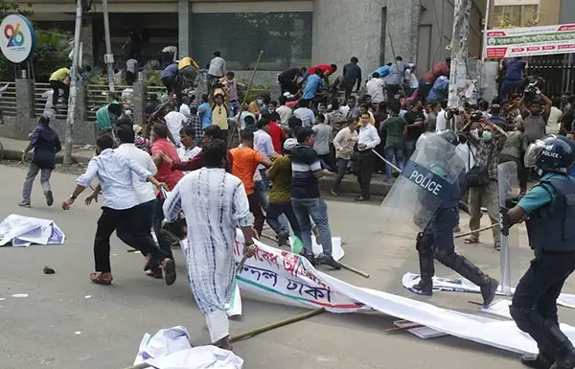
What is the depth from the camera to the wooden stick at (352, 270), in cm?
714.1
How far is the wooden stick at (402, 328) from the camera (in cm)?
541.4
